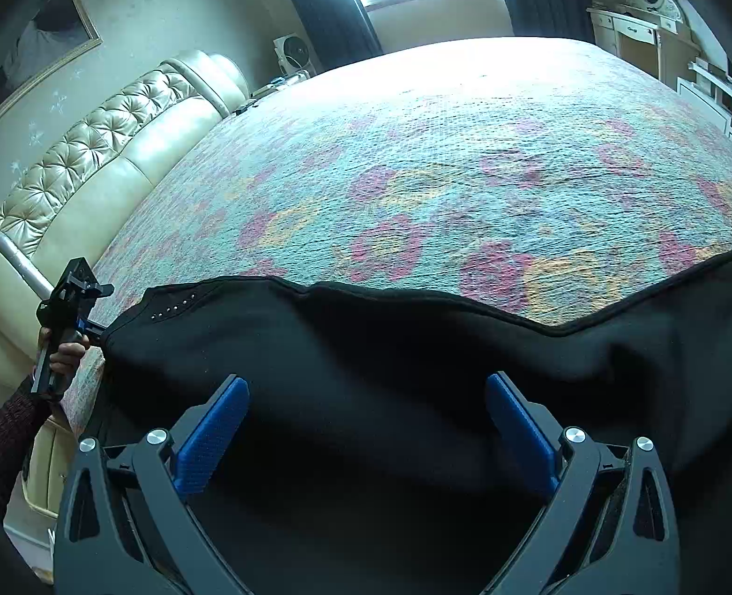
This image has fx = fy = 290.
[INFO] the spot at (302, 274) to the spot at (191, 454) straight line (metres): 0.199
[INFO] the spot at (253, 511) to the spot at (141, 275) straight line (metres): 0.538
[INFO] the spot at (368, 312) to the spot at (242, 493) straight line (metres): 0.128
